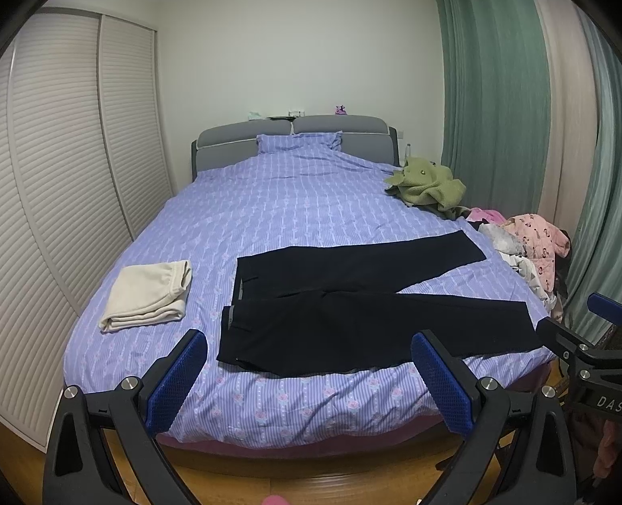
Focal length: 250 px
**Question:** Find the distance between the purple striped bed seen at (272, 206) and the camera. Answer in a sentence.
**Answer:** From the lens, the purple striped bed seen at (272, 206) is about 1162 millimetres away.

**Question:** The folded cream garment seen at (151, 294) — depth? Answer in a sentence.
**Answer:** Judging by eye, the folded cream garment seen at (151, 294) is 621 millimetres from the camera.

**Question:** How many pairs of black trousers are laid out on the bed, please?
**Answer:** One pair

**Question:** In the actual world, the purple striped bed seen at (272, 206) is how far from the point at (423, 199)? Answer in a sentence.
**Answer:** distance from the purple striped bed seen at (272, 206) to the point at (423, 199) is roughly 729 millimetres

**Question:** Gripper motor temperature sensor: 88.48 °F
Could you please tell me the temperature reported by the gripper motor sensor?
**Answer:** The gripper motor temperature sensor reads 88.48 °F.

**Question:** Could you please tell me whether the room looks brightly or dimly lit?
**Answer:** The room looks brightly and fairly evenly lit.

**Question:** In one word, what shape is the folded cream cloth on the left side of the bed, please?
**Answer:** Rectangular

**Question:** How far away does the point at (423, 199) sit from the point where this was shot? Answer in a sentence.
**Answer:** The point at (423, 199) lies at roughly 1082 millimetres from the camera.

